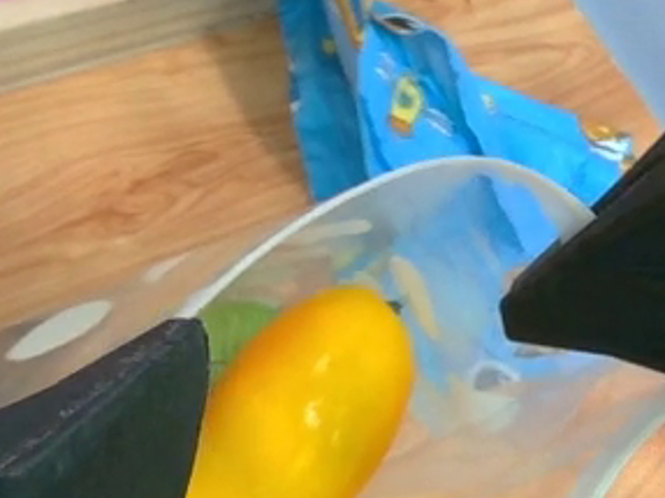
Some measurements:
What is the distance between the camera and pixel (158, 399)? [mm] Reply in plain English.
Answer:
Roughly 129 mm from the viewpoint.
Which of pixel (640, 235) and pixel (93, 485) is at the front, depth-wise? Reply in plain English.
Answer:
Pixel (93, 485) is closest.
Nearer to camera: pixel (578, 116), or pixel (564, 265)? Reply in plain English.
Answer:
Pixel (564, 265) is nearer.
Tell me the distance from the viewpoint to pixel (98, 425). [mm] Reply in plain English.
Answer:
Approximately 108 mm.
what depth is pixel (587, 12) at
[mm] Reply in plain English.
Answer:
Depth: 696 mm.
